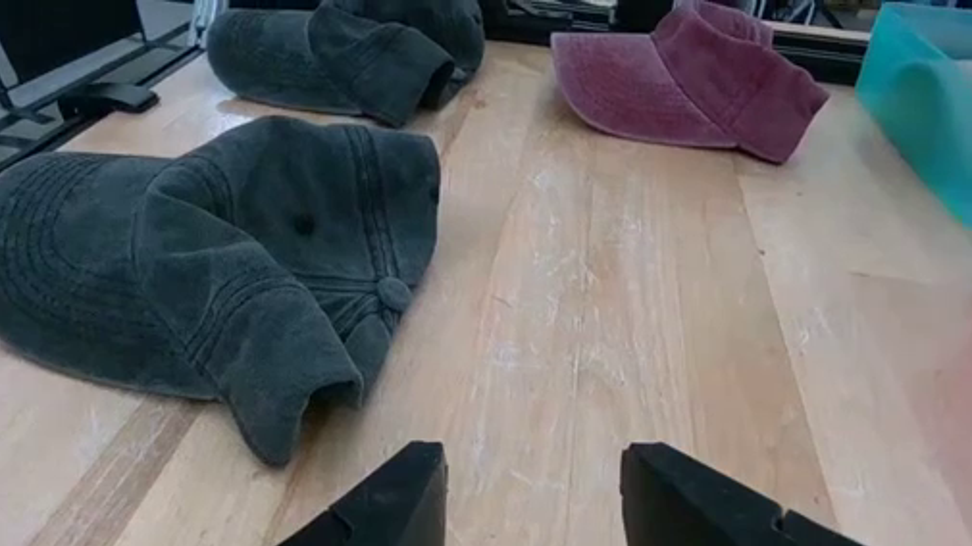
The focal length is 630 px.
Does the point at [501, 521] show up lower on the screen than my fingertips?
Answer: yes
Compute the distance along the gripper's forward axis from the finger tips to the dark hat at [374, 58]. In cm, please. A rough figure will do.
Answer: 37 cm
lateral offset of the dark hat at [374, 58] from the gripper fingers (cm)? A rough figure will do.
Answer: left 8 cm
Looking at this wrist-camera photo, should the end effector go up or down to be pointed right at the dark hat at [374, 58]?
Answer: up
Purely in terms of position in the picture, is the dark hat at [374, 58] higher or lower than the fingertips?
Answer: higher
